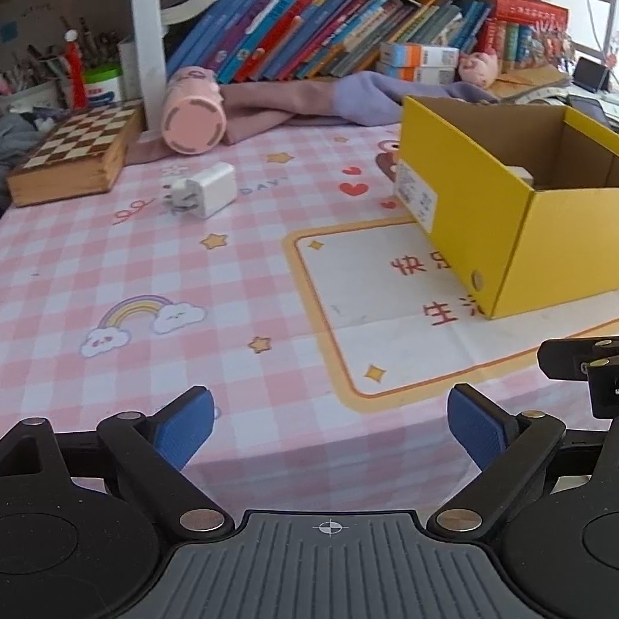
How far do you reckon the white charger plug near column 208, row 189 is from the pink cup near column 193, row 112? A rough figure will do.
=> approx 173 millimeters
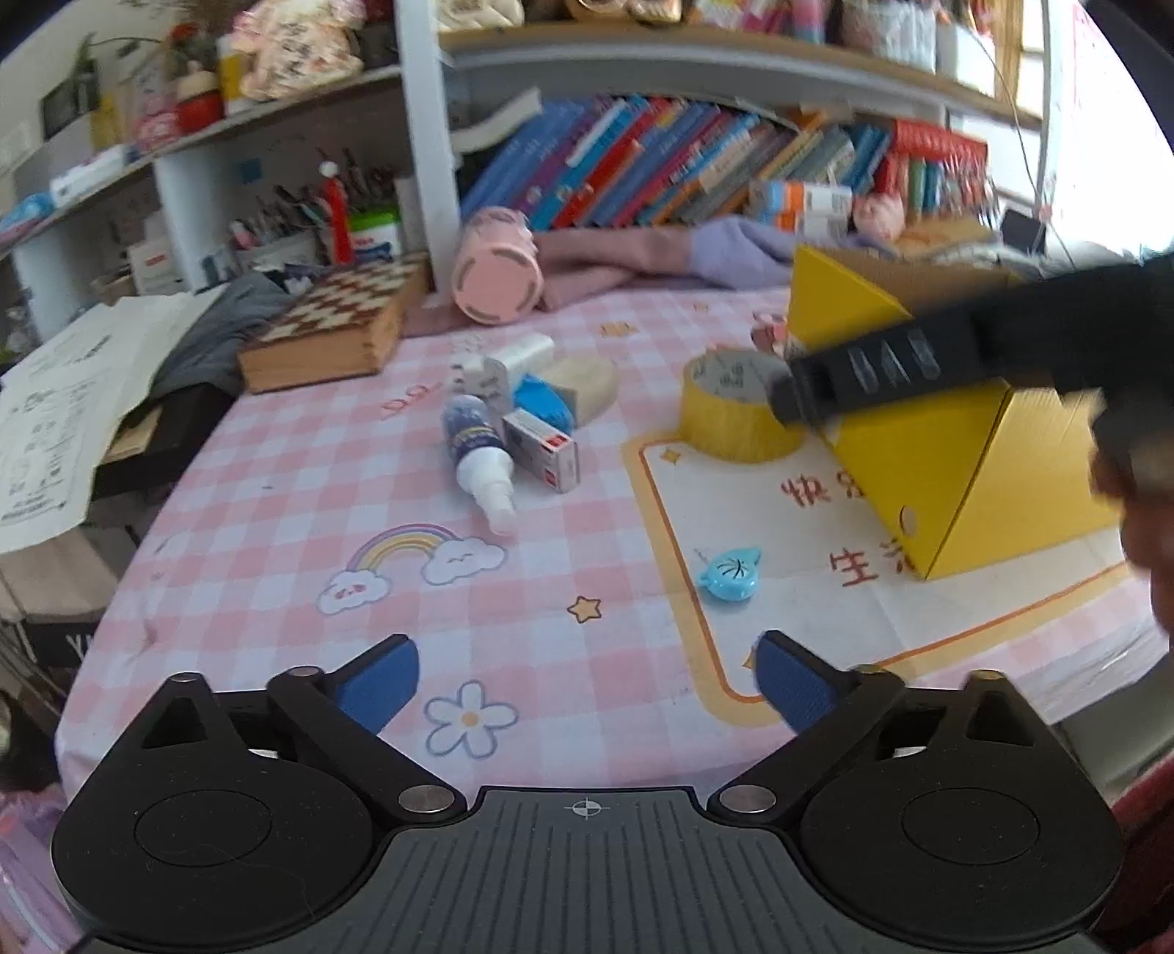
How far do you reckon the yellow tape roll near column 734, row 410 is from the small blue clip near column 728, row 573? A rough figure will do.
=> approx 113 millimeters
